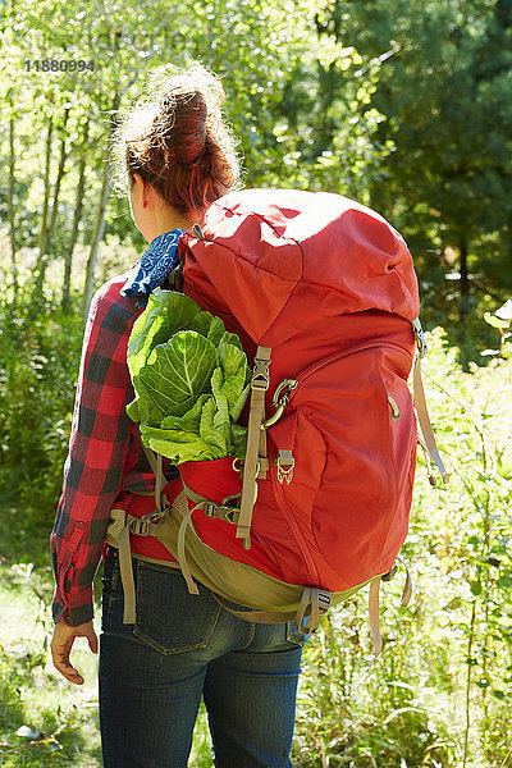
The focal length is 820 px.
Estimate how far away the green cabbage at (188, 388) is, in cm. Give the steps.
Opposite edges: (175, 291), (175, 465)
Real size ≈ 27.9 cm
Size in pixels = 465 - 291 = 174 px
Depth = focal length * real size / size in pixels = 820 * 27.9 / 174 = 131.5 cm
